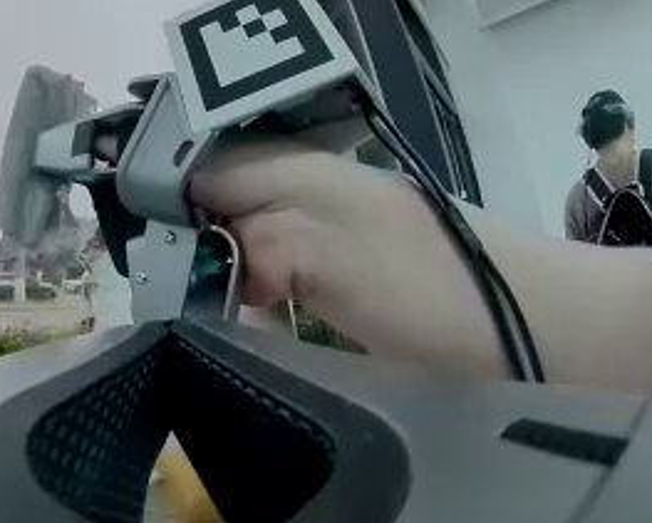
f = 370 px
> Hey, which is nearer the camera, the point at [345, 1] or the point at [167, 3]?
the point at [167, 3]
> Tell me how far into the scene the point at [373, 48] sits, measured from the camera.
40.1 inches
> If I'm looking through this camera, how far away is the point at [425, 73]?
49.5 inches
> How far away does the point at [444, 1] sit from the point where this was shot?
69.1 inches
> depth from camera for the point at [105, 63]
18.9 inches
